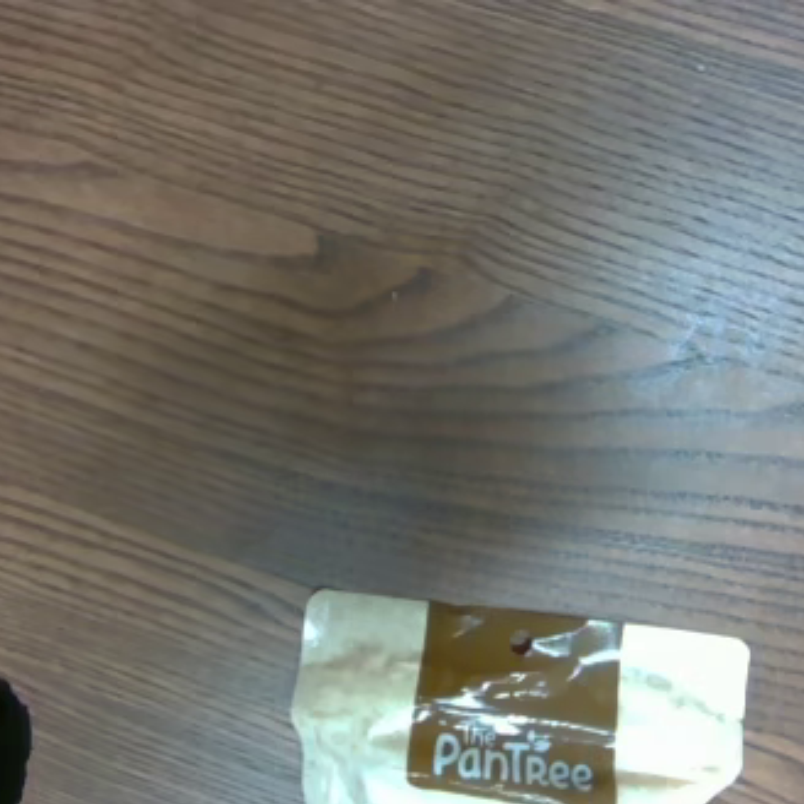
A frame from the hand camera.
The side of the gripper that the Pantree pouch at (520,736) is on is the right.
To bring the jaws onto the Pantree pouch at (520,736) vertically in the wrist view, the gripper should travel 137mm down.
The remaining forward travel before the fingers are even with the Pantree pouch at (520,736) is 129mm.
